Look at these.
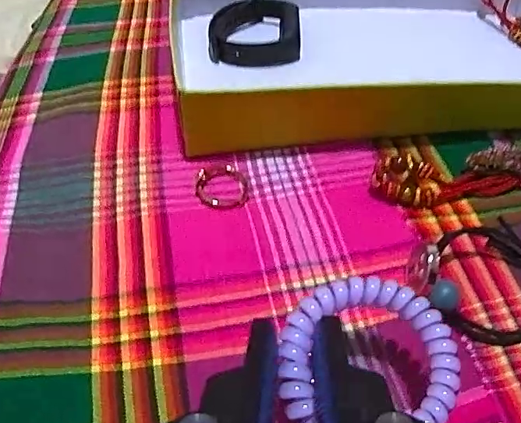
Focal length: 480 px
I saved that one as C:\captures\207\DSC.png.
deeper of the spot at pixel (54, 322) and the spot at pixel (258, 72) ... the spot at pixel (258, 72)
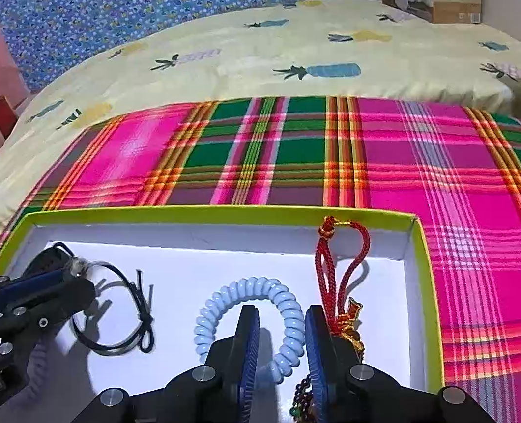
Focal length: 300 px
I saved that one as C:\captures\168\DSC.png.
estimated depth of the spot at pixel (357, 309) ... 12.2 cm
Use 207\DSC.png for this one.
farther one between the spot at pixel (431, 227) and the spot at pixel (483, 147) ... the spot at pixel (483, 147)
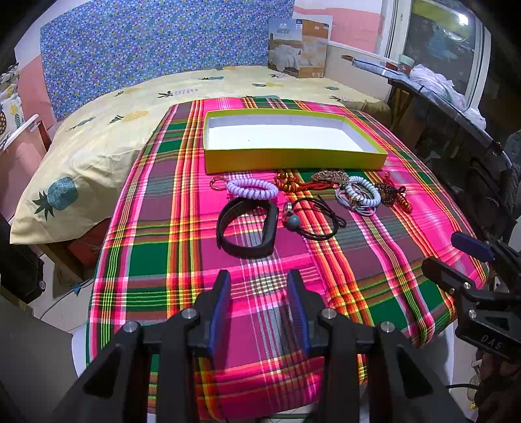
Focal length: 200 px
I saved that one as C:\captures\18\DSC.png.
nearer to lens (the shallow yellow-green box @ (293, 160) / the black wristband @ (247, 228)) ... the black wristband
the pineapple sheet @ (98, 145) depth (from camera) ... 40.8 cm
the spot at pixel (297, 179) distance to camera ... 24.1 cm
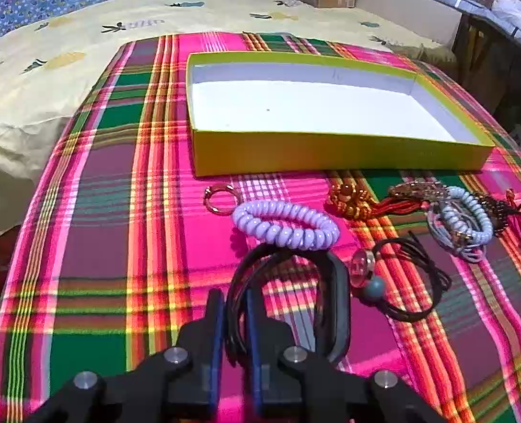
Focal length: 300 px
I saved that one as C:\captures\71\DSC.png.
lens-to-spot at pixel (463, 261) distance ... 16.4 cm
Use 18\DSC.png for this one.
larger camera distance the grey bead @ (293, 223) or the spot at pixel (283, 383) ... the grey bead @ (293, 223)
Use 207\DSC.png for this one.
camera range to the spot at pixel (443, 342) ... 12.8 cm
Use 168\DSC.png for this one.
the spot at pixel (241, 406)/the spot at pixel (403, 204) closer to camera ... the spot at pixel (241, 406)
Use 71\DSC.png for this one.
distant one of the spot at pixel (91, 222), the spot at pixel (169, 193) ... the spot at pixel (169, 193)
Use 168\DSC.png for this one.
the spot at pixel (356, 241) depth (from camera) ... 14.1 cm
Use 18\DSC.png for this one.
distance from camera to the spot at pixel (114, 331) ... 10.8 cm
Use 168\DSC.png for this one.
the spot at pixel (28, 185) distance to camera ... 44.1 cm
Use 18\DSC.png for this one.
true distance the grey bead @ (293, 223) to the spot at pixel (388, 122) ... 133.8 cm
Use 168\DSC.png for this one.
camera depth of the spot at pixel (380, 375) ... 7.0 cm
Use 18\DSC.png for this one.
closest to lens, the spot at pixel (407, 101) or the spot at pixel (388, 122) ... the spot at pixel (407, 101)
